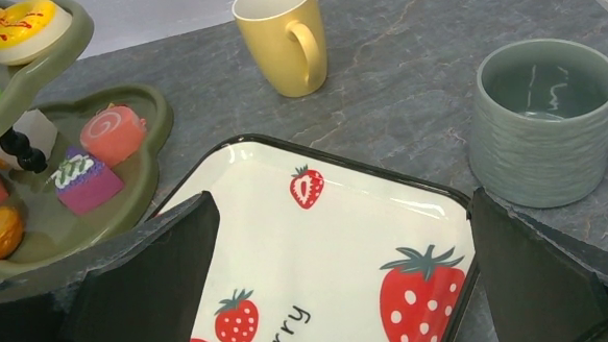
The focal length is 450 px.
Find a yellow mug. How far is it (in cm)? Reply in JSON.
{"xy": [280, 30], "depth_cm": 40.4}
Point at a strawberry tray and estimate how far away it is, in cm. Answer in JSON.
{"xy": [344, 270], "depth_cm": 32.5}
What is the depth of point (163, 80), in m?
0.56
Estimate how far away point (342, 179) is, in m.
0.38
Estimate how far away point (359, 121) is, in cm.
43.5
